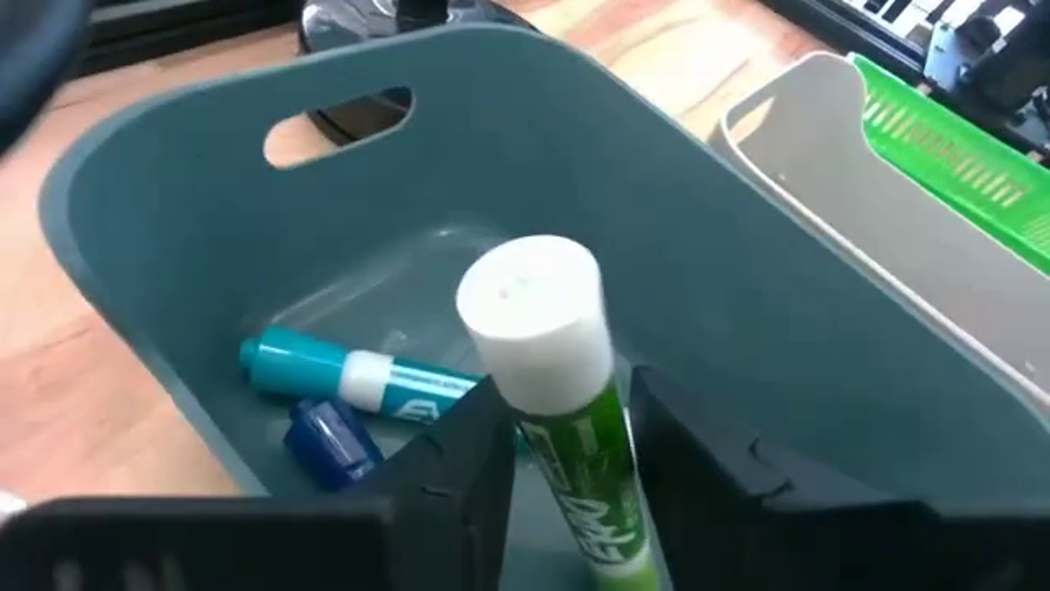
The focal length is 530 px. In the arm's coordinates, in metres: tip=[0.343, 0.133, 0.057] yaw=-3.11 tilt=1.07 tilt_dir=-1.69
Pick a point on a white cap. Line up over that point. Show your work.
White cap: at (530, 329)
Going straight down, the gripper lands at: (502, 506)
Gap right in the picture ≈ -0.022 m (measured in the arm's xy plane; from this camera angle, the point appears right of the landing spot)
Gap up in the picture ≈ -0.017 m (measured in the arm's xy plane; from this camera angle, the point appears above the landing spot)
Picture right, in the arm's axes = (cos(yaw), sin(yaw)) = (cos(-3.11), sin(-3.11)) = (-1.000, -0.032)
Picture up, in the arm's axes = (-sin(yaw), cos(yaw)) = (0.032, -1.000)
Move = gap right · picture right + gap up · picture up = -0.022 · (-1.000, -0.032) + (-0.017) · (0.032, -1.000) = (0.021, 0.018) m
New position = tip + move = (0.343, 0.133) + (0.021, 0.018) = (0.364, 0.151) m
Length of the move = √(0.021² + 0.018²) = 0.028 m
Already lined up (within 0.02 m)? 0.028 ≥ 0.02, so no
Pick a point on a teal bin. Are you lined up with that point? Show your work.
Teal bin: at (214, 245)
Going straight down, the gripper lands at: (502, 506)
Gap right in the picture ≈ -0.091 m
Gap up in the picture ≈ 0.046 m
Picture right, in the arm's axes = (cos(yaw), sin(yaw)) = (cos(-3.11), sin(-3.11)) = (-1.000, -0.032)
Picture up, in the arm's axes = (-sin(yaw), cos(yaw)) = (0.032, -1.000)
Move = gap right · picture right + gap up · picture up = -0.091 · (-1.000, -0.032) + 0.046 · (0.032, -1.000) = (0.092, -0.043) m
New position = tip + move = (0.343, 0.133) + (0.092, -0.043) = (0.435, 0.090) m
Length of the move = √(0.092² + (-0.043)²) = 0.102 m
Lined up (within 0.02 m)? 0.102 ≥ 0.02, so no
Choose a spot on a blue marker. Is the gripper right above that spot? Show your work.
Blue marker: at (301, 366)
Going straight down, the gripper lands at: (502, 506)
Gap right in the picture ≈ -0.064 m
Gap up in the picture ≈ 0.027 m
Picture right, in the arm's axes = (cos(yaw), sin(yaw)) = (cos(-3.11), sin(-3.11)) = (-1.000, -0.032)
Picture up, in the arm's axes = (-sin(yaw), cos(yaw)) = (0.032, -1.000)
Move = gap right · picture right + gap up · picture up = -0.064 · (-1.000, -0.032) + 0.027 · (0.032, -1.000) = (0.065, -0.025) m
New position = tip + move = (0.343, 0.133) + (0.065, -0.025) = (0.408, 0.108) m
Length of the move = √(0.065² + (-0.025)²) = 0.070 m
Lined up (within 0.02 m)? 0.070 ≥ 0.02, so no
